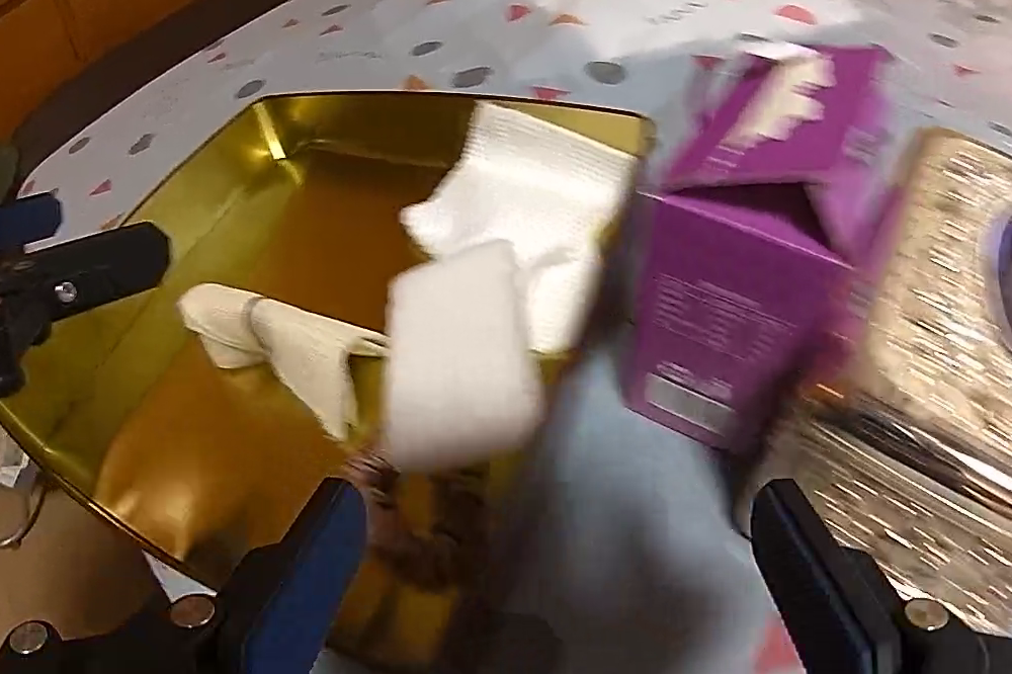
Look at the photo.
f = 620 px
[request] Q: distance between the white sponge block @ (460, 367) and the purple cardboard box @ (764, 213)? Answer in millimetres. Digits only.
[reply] 113
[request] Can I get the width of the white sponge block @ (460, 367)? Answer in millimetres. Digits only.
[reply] 52
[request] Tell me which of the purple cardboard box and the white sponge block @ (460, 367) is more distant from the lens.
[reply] white sponge block
